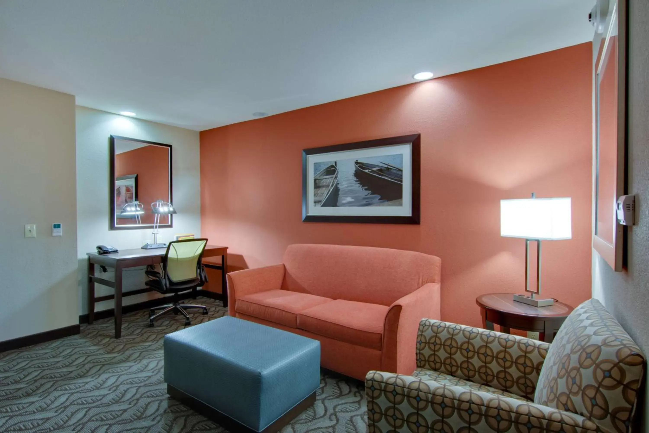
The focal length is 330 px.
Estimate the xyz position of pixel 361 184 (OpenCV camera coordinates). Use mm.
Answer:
(358, -304, 3197)

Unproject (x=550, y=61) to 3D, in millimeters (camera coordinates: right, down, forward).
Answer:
(1578, -1082, 2318)

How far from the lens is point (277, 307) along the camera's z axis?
263 centimetres

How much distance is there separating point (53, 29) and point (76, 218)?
1.89 meters

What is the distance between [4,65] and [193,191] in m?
2.33

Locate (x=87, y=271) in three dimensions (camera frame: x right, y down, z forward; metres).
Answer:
(-2.54, 0.59, 3.55)

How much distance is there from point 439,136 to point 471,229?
0.81m

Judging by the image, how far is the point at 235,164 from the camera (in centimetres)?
429

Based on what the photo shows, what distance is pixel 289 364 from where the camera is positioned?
1.78 metres

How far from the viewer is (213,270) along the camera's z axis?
4449mm

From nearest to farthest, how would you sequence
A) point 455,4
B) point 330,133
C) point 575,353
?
point 575,353 → point 455,4 → point 330,133

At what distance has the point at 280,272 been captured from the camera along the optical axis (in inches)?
131

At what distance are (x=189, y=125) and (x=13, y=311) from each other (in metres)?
2.69

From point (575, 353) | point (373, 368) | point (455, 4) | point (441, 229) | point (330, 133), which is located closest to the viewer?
point (575, 353)

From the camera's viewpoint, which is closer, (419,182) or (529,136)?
(529,136)

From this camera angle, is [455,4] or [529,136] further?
[529,136]

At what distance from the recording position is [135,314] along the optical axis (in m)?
3.87

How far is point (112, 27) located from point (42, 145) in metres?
1.71

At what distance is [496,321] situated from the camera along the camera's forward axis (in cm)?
196

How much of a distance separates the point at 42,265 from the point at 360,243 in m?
2.96

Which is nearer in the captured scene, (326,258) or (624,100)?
(624,100)

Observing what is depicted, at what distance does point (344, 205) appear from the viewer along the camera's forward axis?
331 centimetres

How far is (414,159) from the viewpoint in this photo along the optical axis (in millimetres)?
2869
